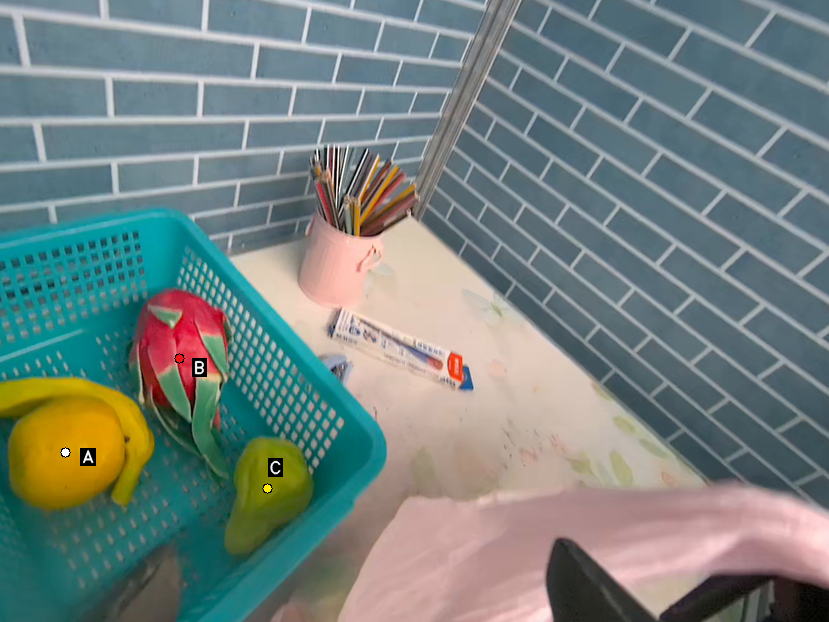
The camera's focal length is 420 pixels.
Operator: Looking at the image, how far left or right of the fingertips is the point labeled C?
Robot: 7cm left.
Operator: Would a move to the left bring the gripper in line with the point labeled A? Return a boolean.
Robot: True
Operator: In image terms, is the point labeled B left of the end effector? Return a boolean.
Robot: True
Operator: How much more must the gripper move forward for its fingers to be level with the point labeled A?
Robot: Approx. 17cm.
